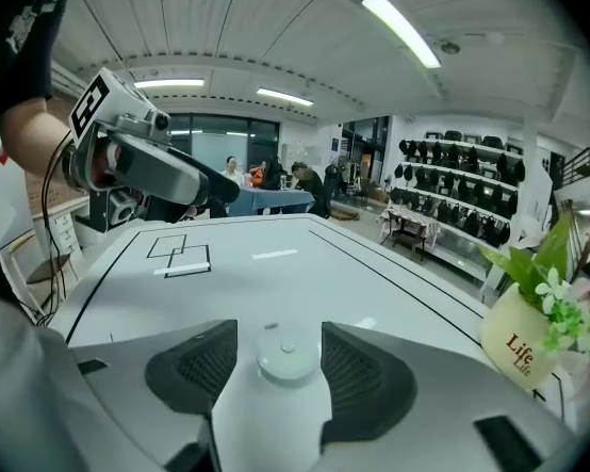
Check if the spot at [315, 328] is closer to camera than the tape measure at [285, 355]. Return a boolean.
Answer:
False
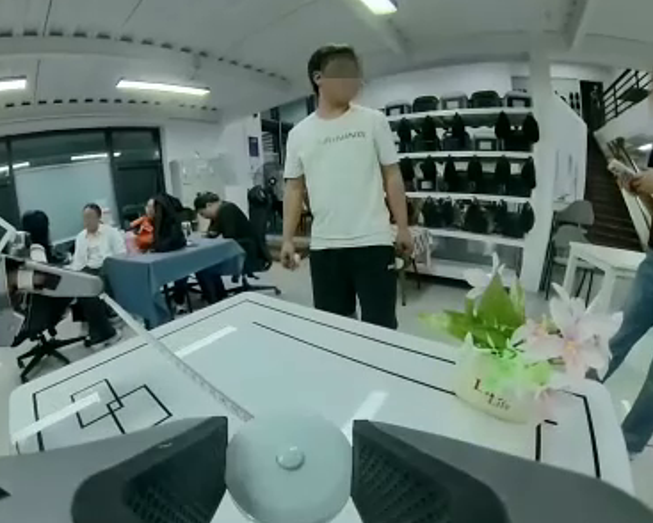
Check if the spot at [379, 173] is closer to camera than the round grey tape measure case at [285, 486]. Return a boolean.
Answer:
False
